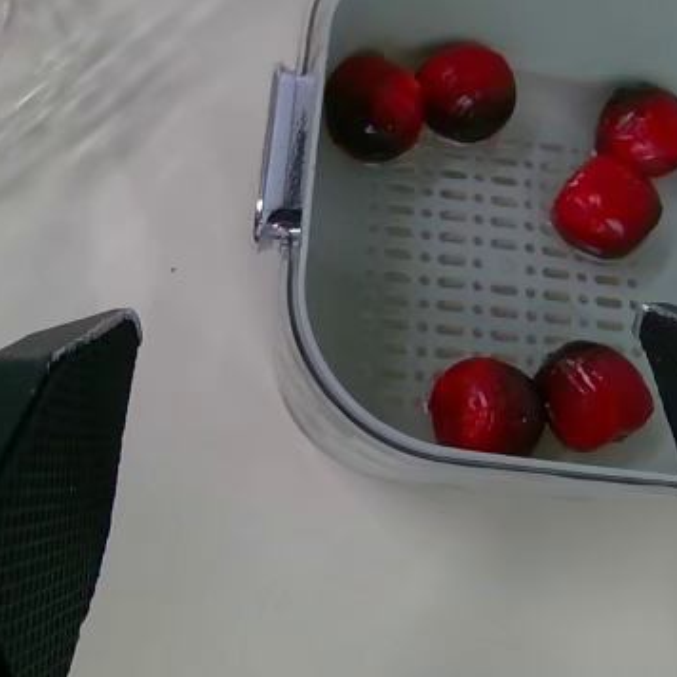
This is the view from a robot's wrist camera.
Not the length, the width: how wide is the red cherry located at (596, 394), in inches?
It measures about 1.1 in.

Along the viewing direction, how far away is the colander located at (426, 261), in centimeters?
Its depth is about 24.0 cm.

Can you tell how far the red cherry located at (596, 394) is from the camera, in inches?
8.1 in or so.

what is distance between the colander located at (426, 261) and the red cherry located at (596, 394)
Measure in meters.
Roughly 0.066 m.

